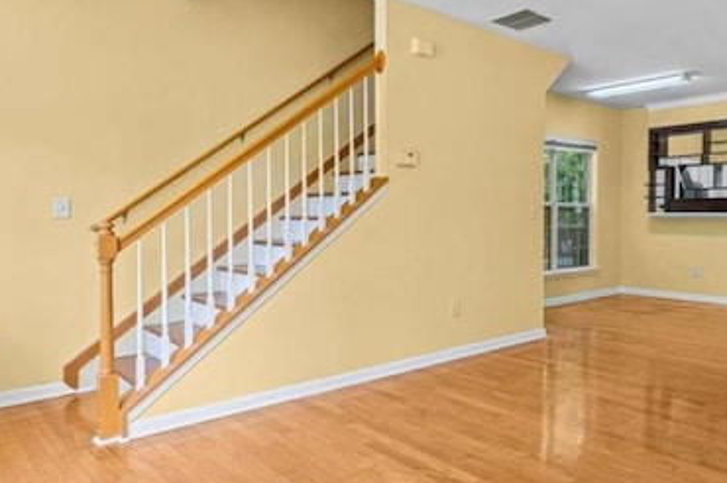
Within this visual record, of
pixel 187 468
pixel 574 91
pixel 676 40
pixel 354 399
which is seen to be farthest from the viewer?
pixel 574 91

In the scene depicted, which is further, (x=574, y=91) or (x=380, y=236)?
(x=574, y=91)

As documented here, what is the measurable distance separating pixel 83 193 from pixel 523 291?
340 centimetres

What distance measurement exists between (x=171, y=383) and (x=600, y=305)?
511 cm

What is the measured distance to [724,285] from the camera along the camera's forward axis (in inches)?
244

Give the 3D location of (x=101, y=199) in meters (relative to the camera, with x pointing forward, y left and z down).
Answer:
(3.90, 1.65, -0.28)

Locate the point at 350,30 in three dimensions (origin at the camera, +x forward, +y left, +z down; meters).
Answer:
(4.98, 0.08, -1.89)

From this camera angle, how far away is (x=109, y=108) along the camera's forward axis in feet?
12.8

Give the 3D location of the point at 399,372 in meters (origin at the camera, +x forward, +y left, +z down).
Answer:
(4.01, -0.29, 0.93)

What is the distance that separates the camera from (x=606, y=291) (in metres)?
7.08

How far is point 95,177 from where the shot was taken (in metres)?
3.87

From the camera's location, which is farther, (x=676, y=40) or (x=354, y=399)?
(x=676, y=40)

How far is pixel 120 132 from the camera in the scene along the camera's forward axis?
3.93 metres

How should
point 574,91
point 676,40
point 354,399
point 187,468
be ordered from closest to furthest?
point 187,468, point 354,399, point 676,40, point 574,91

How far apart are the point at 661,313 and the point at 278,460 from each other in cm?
488

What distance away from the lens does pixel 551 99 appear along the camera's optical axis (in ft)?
20.9

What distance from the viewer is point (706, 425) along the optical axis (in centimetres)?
272

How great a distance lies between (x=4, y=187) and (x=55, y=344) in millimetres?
995

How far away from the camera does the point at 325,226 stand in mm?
3686

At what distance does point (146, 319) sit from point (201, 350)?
975 millimetres

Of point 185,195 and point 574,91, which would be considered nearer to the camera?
point 185,195

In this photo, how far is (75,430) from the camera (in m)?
3.19

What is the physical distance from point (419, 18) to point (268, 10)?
125 centimetres
